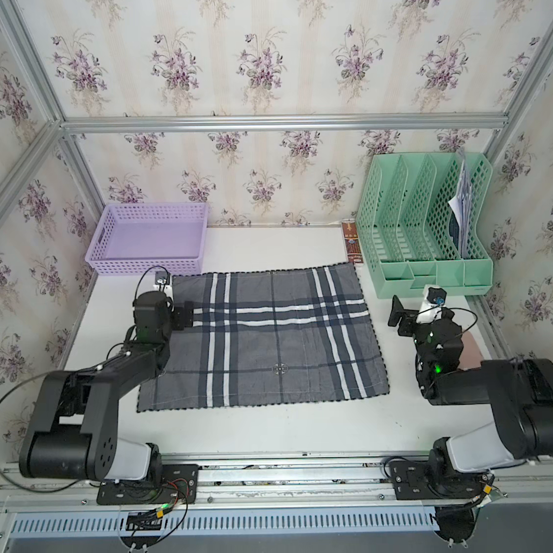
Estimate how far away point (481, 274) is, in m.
1.072
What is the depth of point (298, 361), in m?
0.921
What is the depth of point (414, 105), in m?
0.967
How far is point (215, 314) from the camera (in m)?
1.006
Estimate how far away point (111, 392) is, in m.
0.467
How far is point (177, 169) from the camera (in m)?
1.107
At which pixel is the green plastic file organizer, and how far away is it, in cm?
(424, 222), 109.0 cm
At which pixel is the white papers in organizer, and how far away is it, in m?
(459, 206), 0.936 m
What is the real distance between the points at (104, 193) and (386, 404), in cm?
103.2
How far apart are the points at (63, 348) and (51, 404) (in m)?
0.622
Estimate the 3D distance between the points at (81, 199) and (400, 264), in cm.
98.3
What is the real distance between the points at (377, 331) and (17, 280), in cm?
90.1
